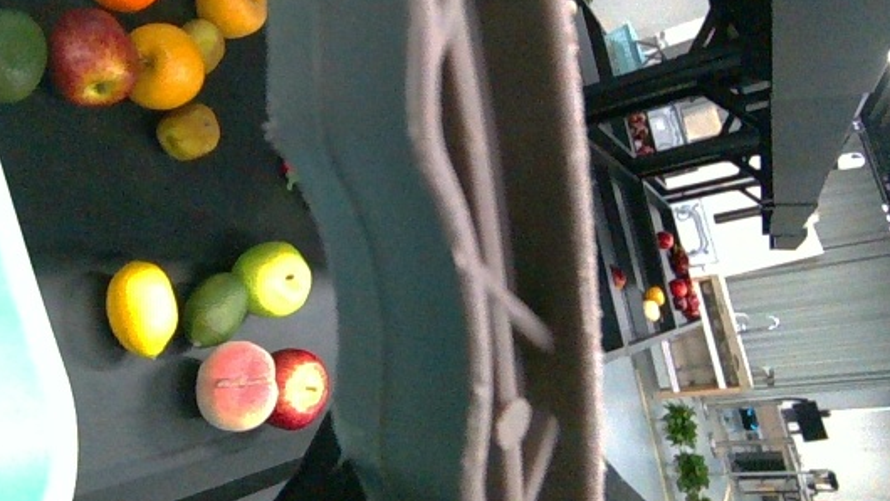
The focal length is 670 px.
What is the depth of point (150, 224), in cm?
63.1
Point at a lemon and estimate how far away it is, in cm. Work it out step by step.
Position in the image: (140, 301)
Edge pixels: (141, 261), (141, 355)
Apparent size = 355 - 261 = 94 px
Real size ~ 7.8 cm
Depth = focal length * real size / apparent size = 670 * 7.8 / 94 = 55.6 cm
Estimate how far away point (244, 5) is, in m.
0.752
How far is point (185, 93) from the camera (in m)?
0.634
